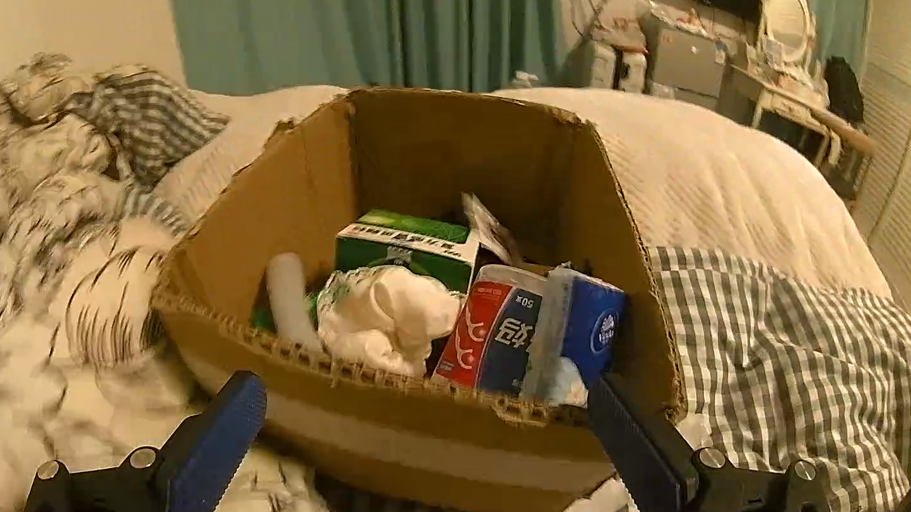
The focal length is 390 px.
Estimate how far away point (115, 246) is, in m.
0.16
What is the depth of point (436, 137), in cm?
34.2
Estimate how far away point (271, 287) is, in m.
0.23
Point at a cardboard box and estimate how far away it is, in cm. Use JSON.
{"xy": [403, 151], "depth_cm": 35.7}
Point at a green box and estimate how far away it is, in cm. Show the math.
Pixel: (432, 249)
Opposite edges: (336, 235), (475, 261)
Size in the image = √((475 - 336)² + (261 - 235)²) = 141 px
Actual size ≈ 9.0 cm
Distance = focal length · actual size / size in the image = 390 · 9.0 / 141 = 24.9 cm
